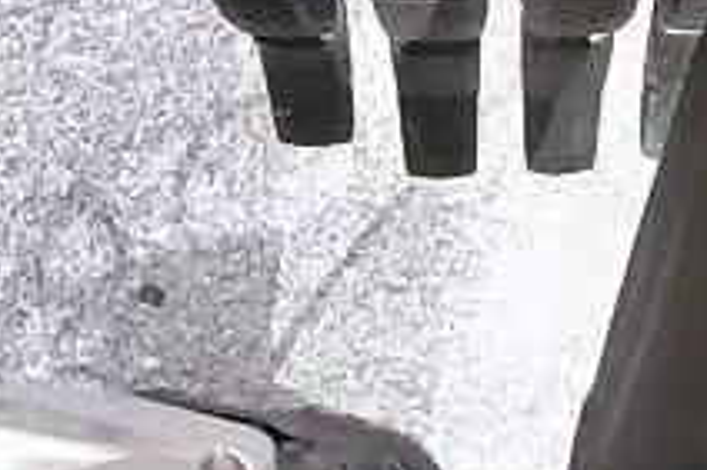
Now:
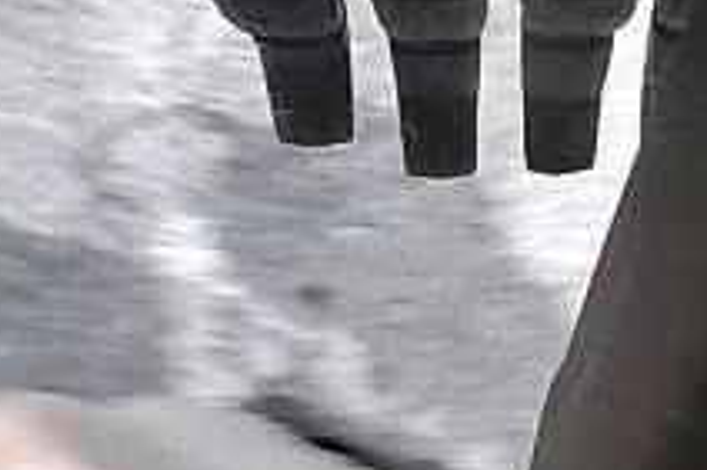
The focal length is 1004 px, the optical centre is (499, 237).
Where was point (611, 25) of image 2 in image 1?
on the gripper
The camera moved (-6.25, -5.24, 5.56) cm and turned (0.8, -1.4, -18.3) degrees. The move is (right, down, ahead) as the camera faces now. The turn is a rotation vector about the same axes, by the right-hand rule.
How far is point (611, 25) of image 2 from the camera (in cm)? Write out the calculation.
Match in image 1: it moves with the camera, so can't triangulate
Depth by eye: about 13.7 cm
